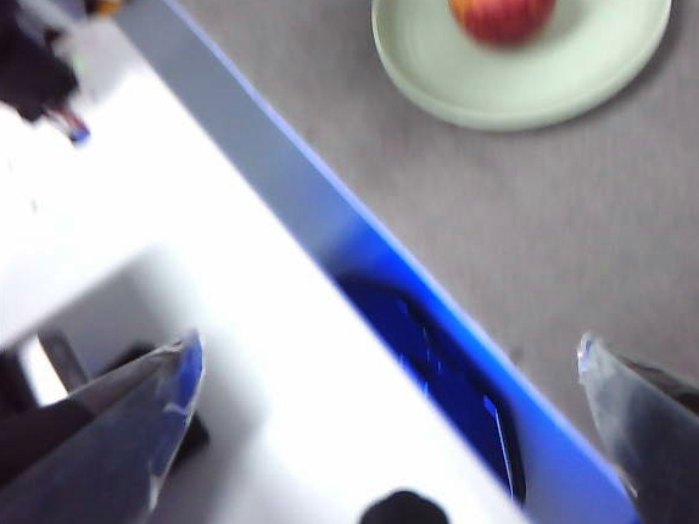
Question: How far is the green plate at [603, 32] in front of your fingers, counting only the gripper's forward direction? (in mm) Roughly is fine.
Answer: About 281 mm

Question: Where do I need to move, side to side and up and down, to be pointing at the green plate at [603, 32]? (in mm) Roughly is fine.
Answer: Right: 140 mm, up: 70 mm

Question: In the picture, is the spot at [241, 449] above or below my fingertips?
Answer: Below

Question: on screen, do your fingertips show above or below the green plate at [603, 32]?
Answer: Below

